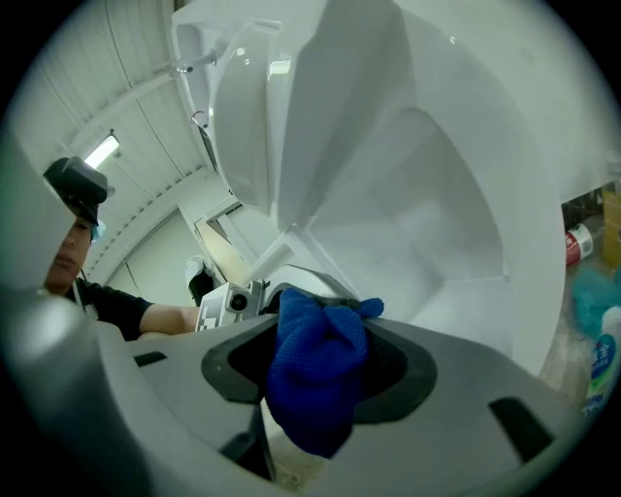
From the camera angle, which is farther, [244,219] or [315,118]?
[244,219]

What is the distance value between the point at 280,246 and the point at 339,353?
0.812 ft

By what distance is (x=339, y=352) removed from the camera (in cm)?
7.2

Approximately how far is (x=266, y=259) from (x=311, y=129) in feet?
0.97

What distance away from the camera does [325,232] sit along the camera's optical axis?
27.0 cm

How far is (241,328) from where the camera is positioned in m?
0.08

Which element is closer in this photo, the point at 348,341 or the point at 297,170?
the point at 348,341

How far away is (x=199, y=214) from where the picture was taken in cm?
223.6

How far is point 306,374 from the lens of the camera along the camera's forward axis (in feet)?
0.21

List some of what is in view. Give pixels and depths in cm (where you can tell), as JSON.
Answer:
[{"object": "bottles", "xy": [602, 363]}, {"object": "blue cloth", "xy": [315, 374], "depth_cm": 6.4}]

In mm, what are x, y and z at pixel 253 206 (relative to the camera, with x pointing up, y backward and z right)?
(56, -195, -83)

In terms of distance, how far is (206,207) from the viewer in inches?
90.62

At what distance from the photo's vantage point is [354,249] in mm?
276

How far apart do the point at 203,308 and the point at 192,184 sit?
344.8cm

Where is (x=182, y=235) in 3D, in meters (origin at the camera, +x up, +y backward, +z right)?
(0.191, -2.183, -2.383)

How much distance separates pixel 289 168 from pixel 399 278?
28.9cm

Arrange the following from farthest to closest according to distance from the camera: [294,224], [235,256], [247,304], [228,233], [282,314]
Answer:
[235,256], [228,233], [294,224], [247,304], [282,314]

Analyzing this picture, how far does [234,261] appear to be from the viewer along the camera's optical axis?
6.554 feet
